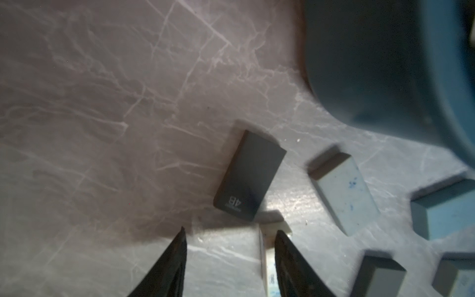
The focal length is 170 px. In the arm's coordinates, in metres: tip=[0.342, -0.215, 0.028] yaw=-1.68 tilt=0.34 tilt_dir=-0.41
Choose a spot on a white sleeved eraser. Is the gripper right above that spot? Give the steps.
White sleeved eraser: pixel (337, 178)
Going straight down, the gripper lands at: (230, 226)
Gap right in the image: about 0.062 m
Gap up in the image: about 0.032 m
Image right, in the arm's axes = (cos(yaw), sin(yaw)) = (cos(-1.68), sin(-1.68)) = (-0.109, -0.994)
Image up, in the arm's axes = (-sin(yaw), cos(yaw)) = (0.994, -0.109)
Move = gap right * image right + gap up * image up = 0.062 * (-0.109, -0.994) + 0.032 * (0.994, -0.109) = (0.025, -0.065) m
Target = tip + move = (0.342, -0.215) + (0.025, -0.065) = (0.367, -0.280) m
Length of the move = sqrt(0.025^2 + (-0.065)^2) = 0.070 m
Lined up (within 0.02 m)? 0.070 >= 0.02, so no
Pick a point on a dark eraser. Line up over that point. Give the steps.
Dark eraser: pixel (258, 157)
Going straight down, the gripper lands at: (230, 226)
Gap right in the image: about 0.014 m
Gap up in the image: about 0.045 m
Image right, in the arm's axes = (cos(yaw), sin(yaw)) = (cos(-1.68), sin(-1.68)) = (-0.109, -0.994)
Image up, in the arm's axes = (-sin(yaw), cos(yaw)) = (0.994, -0.109)
Move = gap right * image right + gap up * image up = 0.014 * (-0.109, -0.994) + 0.045 * (0.994, -0.109) = (0.043, -0.019) m
Target = tip + move = (0.342, -0.215) + (0.043, -0.019) = (0.385, -0.234) m
Length of the move = sqrt(0.043^2 + (-0.019)^2) = 0.047 m
Lined up already (within 0.02 m)? 0.047 >= 0.02, so no
